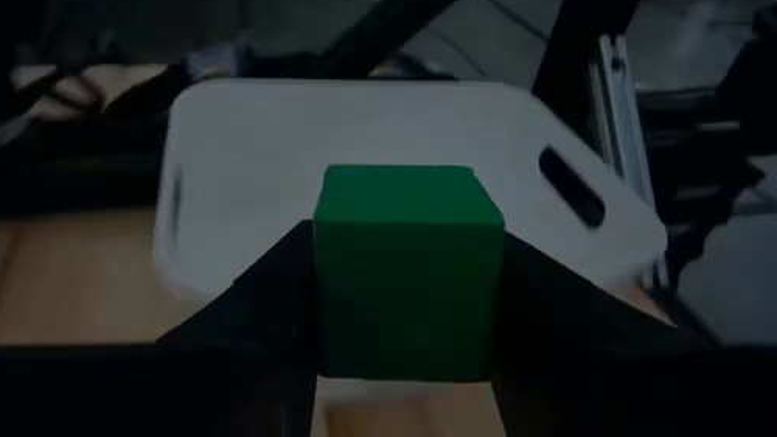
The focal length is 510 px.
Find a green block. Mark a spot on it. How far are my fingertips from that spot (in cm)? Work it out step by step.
Where the fingertips would meet: at (404, 249), depth ≈ 11.0 cm
Green block: at (407, 220), depth ≈ 8.0 cm
Forward = object depth − fingertip depth = 8.0 − 11.0 = -3.0 cm
Right of the fingertips ≈ -0.2 cm
Down from the fingertips ≈ -1.0 cm
Distance = √(forward² + right² + down²) = √((-3.0)² + (-0.2)² + (-1.0)²) = 3.2 cm
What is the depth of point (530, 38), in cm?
294.5
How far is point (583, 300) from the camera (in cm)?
7.0
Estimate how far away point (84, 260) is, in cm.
25.7
